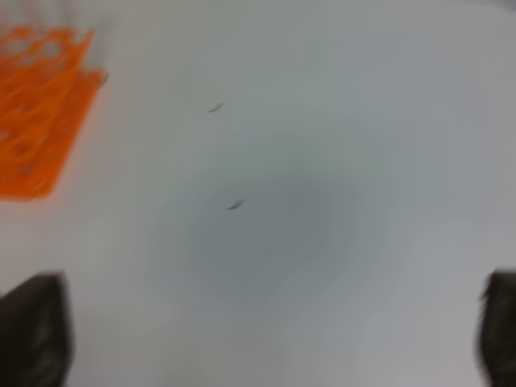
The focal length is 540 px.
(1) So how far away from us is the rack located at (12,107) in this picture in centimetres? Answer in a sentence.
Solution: From the lens, the rack located at (12,107) is about 47.0 centimetres away.
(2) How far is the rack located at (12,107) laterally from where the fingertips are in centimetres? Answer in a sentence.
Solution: Centering the tool tip on the rack located at (12,107) calls for a sideways translation of 21.0 centimetres left.
